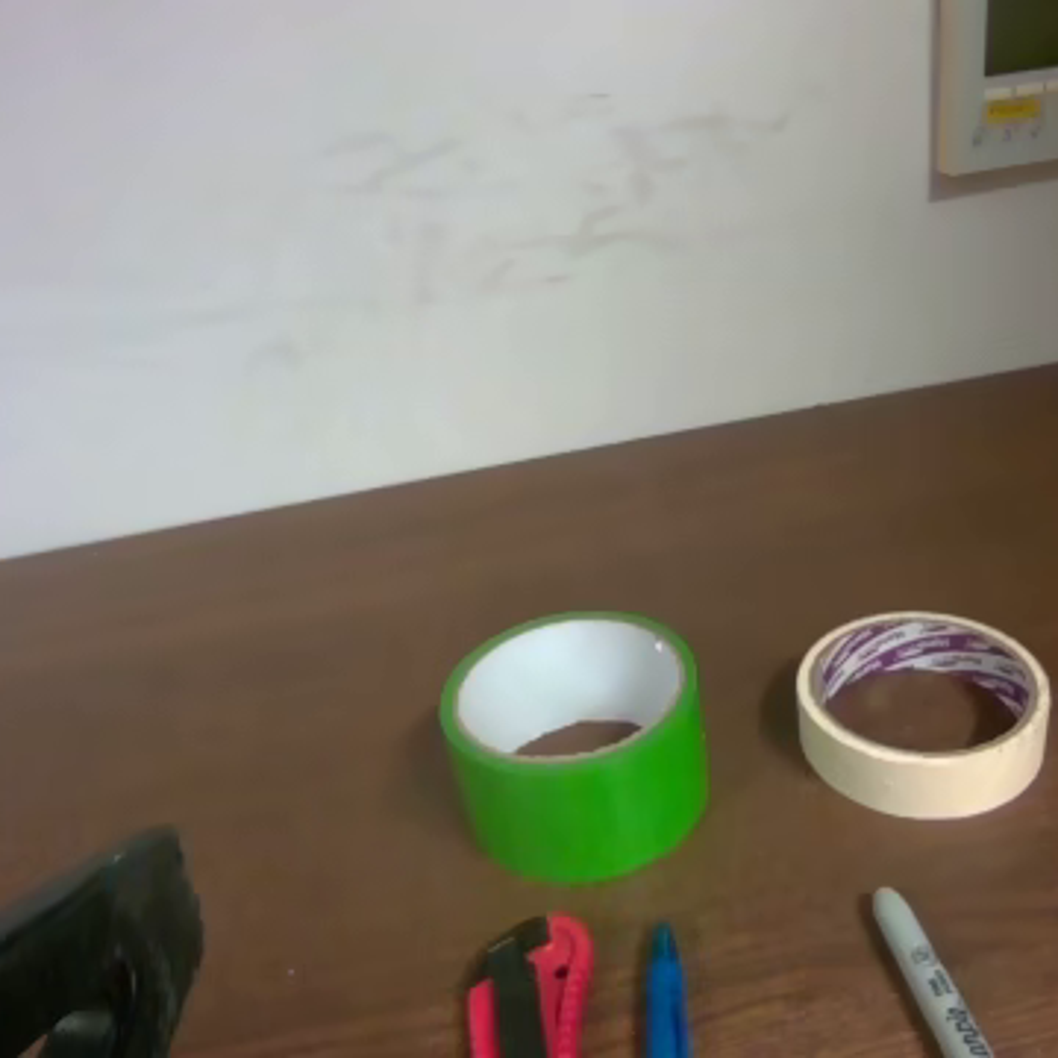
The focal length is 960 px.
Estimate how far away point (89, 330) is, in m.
0.542
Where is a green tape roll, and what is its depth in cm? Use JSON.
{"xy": [583, 812], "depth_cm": 30.4}
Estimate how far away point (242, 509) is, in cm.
61.0
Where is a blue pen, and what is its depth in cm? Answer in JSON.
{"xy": [668, 1018], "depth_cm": 26.2}
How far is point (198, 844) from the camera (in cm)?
35.5
